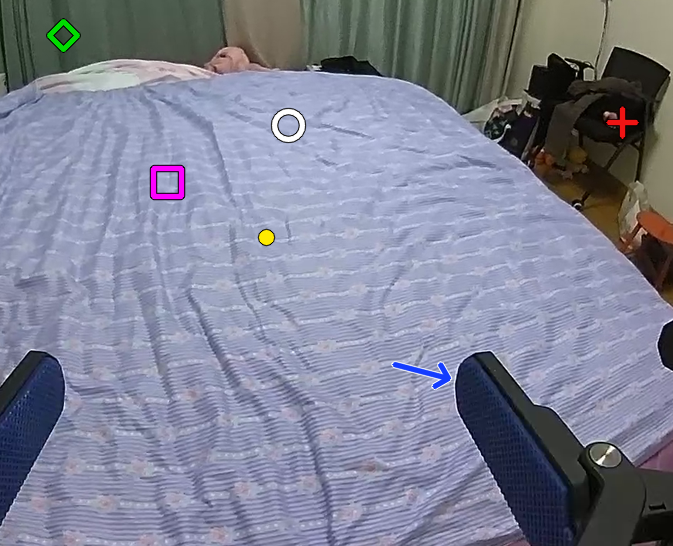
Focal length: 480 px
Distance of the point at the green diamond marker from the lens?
1.81 meters
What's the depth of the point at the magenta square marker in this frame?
0.85 meters
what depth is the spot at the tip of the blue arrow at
0.57 meters
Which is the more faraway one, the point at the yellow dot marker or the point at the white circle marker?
the point at the white circle marker
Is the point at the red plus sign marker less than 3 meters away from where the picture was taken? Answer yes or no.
yes
